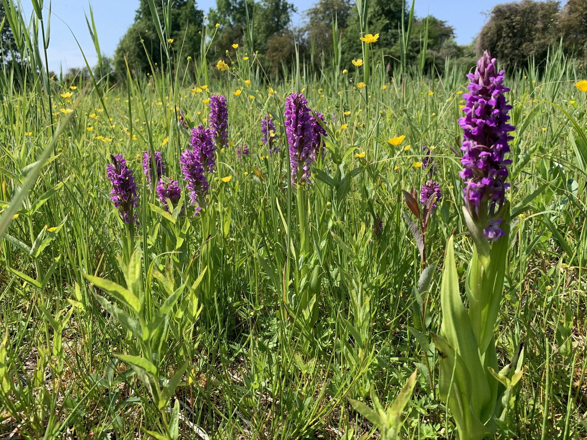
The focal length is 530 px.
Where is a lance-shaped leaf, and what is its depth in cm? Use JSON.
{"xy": [463, 335], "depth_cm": 32.3}
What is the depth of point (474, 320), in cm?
33.4
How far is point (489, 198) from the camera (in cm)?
33.3
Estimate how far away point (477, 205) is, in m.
0.335
